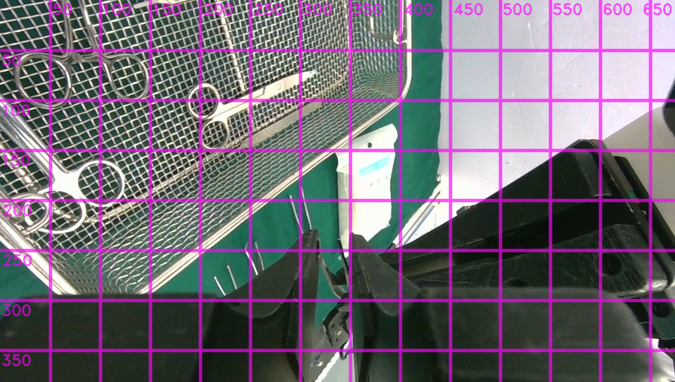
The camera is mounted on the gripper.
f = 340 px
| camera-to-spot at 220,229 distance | 22.7 centimeters |
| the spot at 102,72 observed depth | 20.1 centimeters |
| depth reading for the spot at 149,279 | 19.7 centimeters |
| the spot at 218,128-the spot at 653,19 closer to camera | the spot at 218,128 |
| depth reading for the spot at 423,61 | 53.5 centimeters |
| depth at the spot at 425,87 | 56.7 centimeters |
